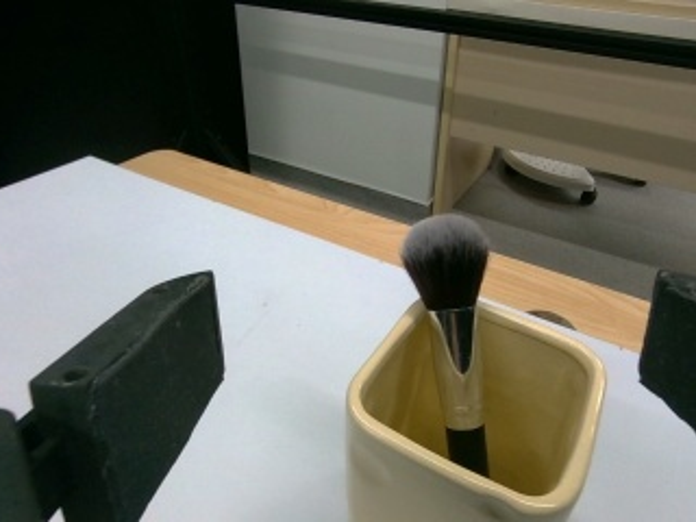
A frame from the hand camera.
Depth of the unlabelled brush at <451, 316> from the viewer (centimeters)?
18.5
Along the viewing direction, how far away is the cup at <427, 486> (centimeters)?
14.6
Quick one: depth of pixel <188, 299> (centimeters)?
8.3
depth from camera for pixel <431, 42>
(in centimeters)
132.1
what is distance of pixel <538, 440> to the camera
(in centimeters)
20.9
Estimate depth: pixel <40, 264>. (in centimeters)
41.7
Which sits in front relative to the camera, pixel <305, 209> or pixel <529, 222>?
pixel <305, 209>
